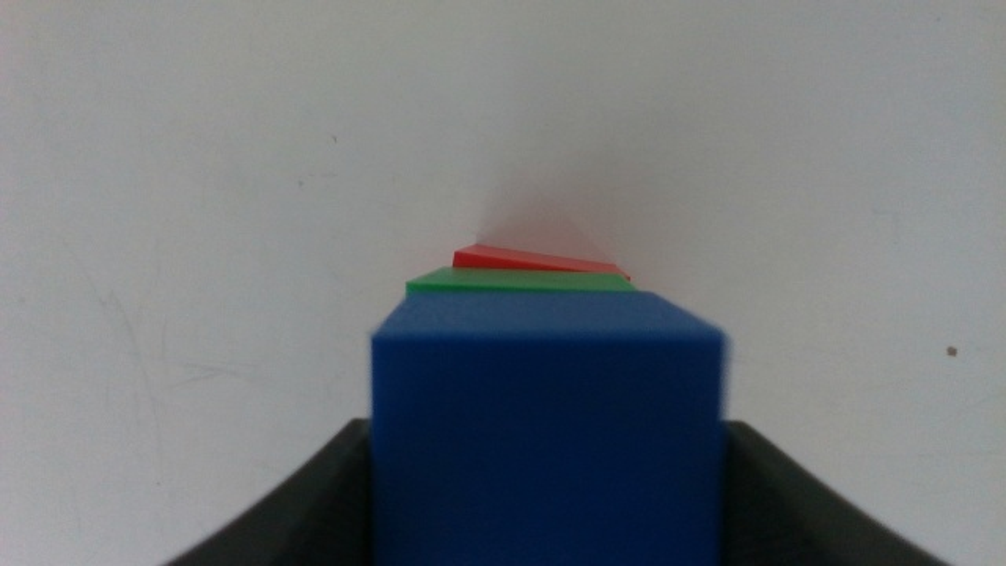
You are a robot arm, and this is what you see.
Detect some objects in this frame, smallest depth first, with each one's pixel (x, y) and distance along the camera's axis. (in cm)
- green block: [445, 279]; 20.3 cm
- red block: [481, 257]; 23.7 cm

